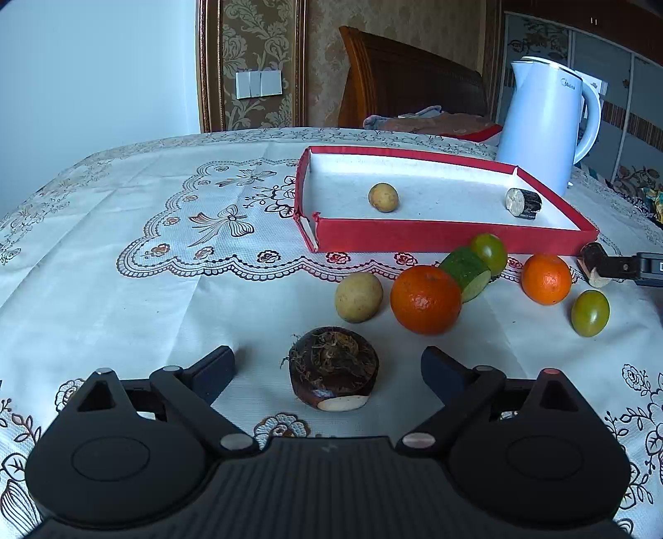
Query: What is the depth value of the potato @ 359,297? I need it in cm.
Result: About 17.5cm
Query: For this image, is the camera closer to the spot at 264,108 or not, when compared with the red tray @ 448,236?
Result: No
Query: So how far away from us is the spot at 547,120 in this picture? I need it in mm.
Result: About 362mm
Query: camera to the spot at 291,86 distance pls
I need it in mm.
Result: About 940mm
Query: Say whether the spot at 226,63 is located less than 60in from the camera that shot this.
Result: Yes
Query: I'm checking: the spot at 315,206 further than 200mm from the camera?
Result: Yes
